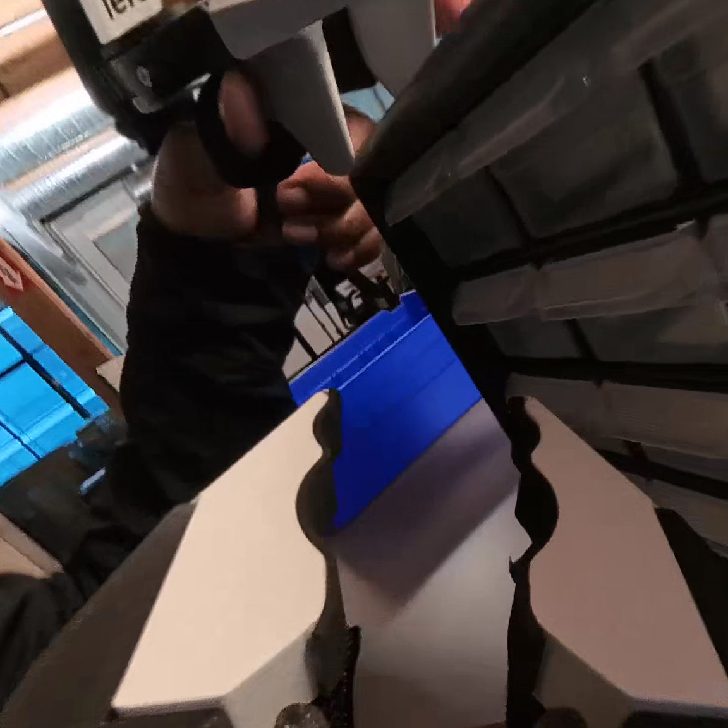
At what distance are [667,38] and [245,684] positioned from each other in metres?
0.12

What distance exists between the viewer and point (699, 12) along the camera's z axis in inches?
3.43

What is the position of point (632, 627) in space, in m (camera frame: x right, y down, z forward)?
(0.038, 0.037, 0.062)

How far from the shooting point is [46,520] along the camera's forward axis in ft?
14.12

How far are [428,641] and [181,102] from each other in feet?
0.91

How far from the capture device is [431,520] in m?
0.37

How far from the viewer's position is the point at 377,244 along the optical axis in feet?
0.87

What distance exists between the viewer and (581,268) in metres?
0.15

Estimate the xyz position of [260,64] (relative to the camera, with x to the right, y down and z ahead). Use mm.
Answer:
(-31, -93, 190)

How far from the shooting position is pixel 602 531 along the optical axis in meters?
0.08

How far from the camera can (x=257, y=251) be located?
10.79 inches

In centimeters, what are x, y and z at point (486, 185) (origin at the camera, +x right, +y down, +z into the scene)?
(4.0, -5.3, 16.6)

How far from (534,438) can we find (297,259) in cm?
19.9

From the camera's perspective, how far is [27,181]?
16.232ft

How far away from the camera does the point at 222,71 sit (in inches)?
7.44

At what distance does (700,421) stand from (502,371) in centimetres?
10.0
